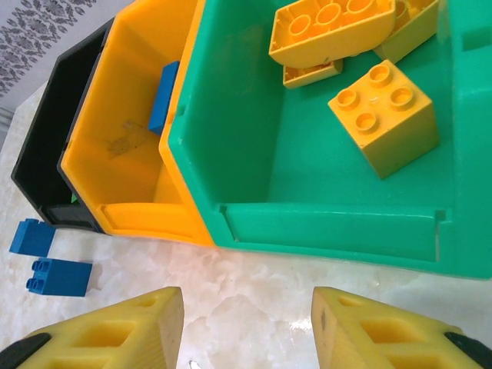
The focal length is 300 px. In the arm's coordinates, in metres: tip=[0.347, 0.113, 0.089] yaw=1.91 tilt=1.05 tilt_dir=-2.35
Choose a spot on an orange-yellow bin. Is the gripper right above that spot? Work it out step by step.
Orange-yellow bin: pixel (134, 190)
Where the gripper would land: (341, 311)
Error right in the picture: about -0.151 m
Error up in the picture: about 0.099 m
Picture right, in the arm's axes = (cos(yaw), sin(yaw)) = (cos(1.91), sin(1.91)) = (-0.333, 0.943)
Picture up, in the arm's axes = (-sin(yaw), cos(yaw)) = (-0.943, -0.333)
Move = error right * picture right + error up * picture up = -0.151 * (-0.333, 0.943) + 0.099 * (-0.943, -0.333) = (-0.043, -0.175) m
New position = tip + move = (0.347, 0.113) + (-0.043, -0.175) = (0.304, -0.062) m
Distance to move = sqrt((-0.043)^2 + (-0.175)^2) = 0.180 m
Lined up (within 0.02 m)? 0.180 >= 0.02, so no
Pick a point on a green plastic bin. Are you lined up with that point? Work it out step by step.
Green plastic bin: pixel (277, 176)
Where the gripper would land: (341, 311)
Error right in the picture: about -0.026 m
Error up in the picture: about 0.080 m
Picture right, in the arm's axes = (cos(yaw), sin(yaw)) = (cos(1.91), sin(1.91)) = (-0.333, 0.943)
Picture up, in the arm's axes = (-sin(yaw), cos(yaw)) = (-0.943, -0.333)
Move = error right * picture right + error up * picture up = -0.026 * (-0.333, 0.943) + 0.080 * (-0.943, -0.333) = (-0.067, -0.051) m
New position = tip + move = (0.347, 0.113) + (-0.067, -0.051) = (0.280, 0.062) m
Distance to move = sqrt((-0.067)^2 + (-0.051)^2) = 0.084 m
Lined up (within 0.02 m)? 0.084 >= 0.02, so no
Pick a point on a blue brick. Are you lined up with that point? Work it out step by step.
Blue brick: pixel (34, 234)
Where the gripper would land: (341, 311)
Error right in the picture: about -0.351 m
Error up in the picture: about 0.097 m
Picture right, in the arm's axes = (cos(yaw), sin(yaw)) = (cos(1.91), sin(1.91)) = (-0.333, 0.943)
Picture up, in the arm's axes = (-sin(yaw), cos(yaw)) = (-0.943, -0.333)
Move = error right * picture right + error up * picture up = -0.351 * (-0.333, 0.943) + 0.097 * (-0.943, -0.333) = (0.025, -0.363) m
New position = tip + move = (0.347, 0.113) + (0.025, -0.363) = (0.372, -0.250) m
Distance to move = sqrt(0.025^2 + (-0.363)^2) = 0.364 m
Lined up (within 0.02 m)? 0.364 >= 0.02, so no
